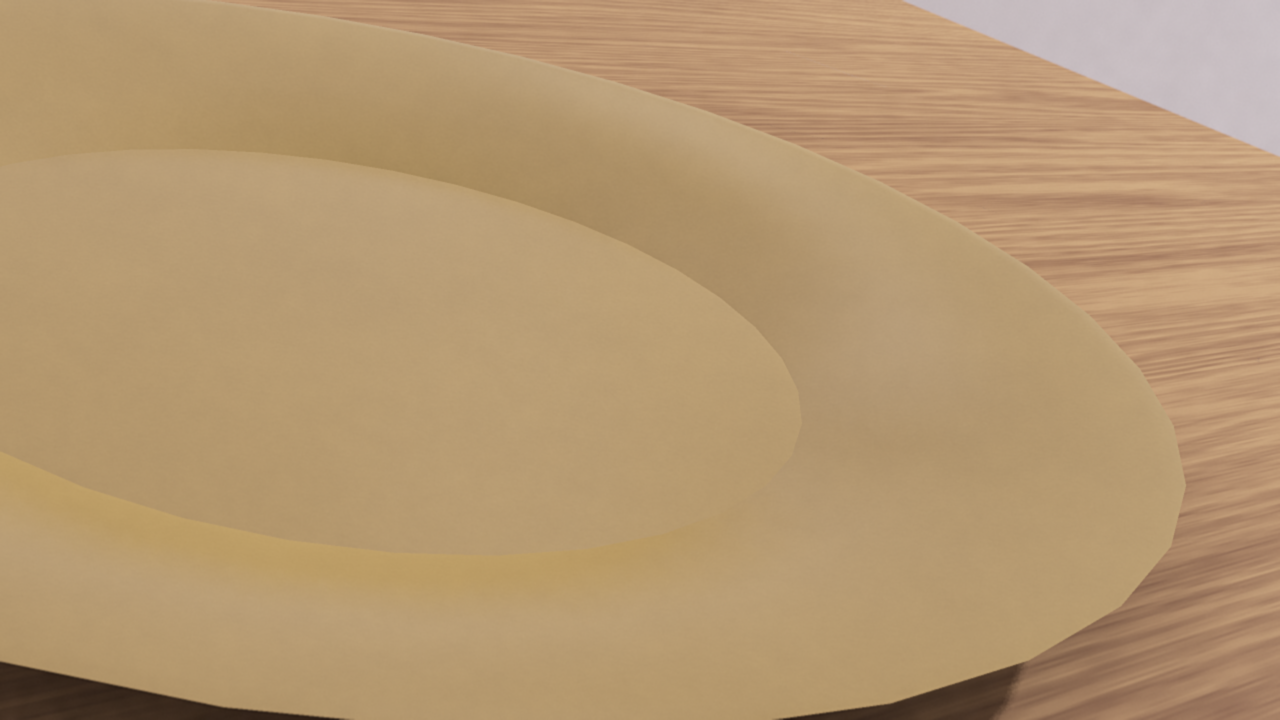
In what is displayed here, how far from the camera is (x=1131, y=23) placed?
10.353ft

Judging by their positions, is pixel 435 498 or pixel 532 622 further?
pixel 435 498

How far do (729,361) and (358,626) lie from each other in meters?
0.11

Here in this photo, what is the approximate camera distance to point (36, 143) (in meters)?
0.26

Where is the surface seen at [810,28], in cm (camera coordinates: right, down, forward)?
(5.1, -9.8, 50.8)

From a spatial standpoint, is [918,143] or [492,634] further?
[918,143]

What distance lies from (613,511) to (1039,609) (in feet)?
0.17

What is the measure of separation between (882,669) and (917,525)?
0.138 feet

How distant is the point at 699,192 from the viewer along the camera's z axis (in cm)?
29.6

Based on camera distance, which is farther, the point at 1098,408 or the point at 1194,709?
the point at 1098,408

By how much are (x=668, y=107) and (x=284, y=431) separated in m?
0.14

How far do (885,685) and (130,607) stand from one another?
0.07 meters

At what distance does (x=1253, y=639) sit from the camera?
0.21m

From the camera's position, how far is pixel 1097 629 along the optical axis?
206 millimetres

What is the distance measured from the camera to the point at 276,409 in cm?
20.2

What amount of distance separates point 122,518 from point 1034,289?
0.15 m

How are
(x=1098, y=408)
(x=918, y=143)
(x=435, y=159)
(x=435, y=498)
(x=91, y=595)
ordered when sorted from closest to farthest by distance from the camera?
(x=91, y=595) < (x=435, y=498) < (x=1098, y=408) < (x=435, y=159) < (x=918, y=143)

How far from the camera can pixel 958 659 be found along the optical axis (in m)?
0.16

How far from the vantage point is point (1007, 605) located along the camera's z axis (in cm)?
17.2

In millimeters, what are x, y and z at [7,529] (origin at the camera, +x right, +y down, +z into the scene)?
(-57, 15, 154)

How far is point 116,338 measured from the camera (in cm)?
21.0

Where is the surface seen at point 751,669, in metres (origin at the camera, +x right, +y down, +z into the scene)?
(0.010, 0.027, 0.152)

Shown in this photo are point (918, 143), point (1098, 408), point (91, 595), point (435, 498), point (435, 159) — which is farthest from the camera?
point (918, 143)
